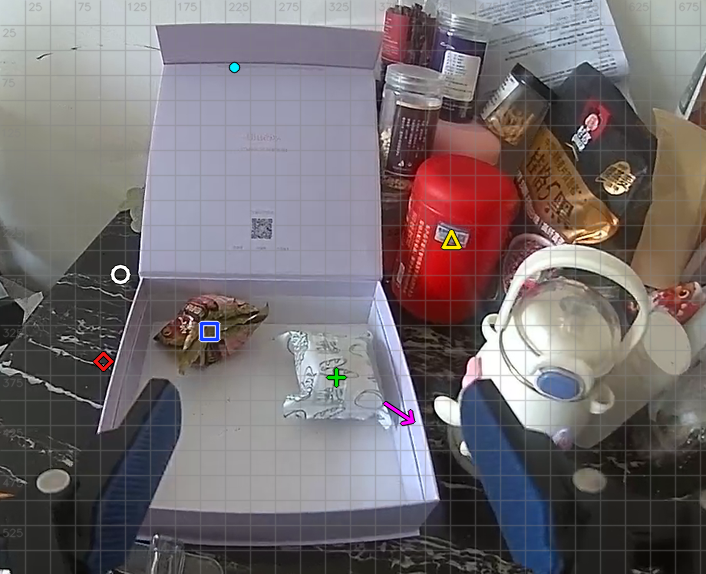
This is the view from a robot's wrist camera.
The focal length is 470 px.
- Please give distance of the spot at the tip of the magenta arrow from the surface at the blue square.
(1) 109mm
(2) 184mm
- 2
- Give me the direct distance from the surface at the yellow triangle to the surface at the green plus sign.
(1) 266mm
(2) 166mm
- 2
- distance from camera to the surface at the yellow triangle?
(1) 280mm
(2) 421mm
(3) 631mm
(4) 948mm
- 2
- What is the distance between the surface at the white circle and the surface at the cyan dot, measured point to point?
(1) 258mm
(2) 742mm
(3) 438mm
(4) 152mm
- 1
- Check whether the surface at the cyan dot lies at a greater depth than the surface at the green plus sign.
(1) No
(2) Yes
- 2
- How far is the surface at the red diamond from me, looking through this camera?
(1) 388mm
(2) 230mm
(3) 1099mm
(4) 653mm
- 1
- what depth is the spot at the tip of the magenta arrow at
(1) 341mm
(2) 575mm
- 1
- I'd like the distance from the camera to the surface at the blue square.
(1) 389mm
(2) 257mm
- 1
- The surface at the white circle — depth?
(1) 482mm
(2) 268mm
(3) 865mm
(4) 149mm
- 1
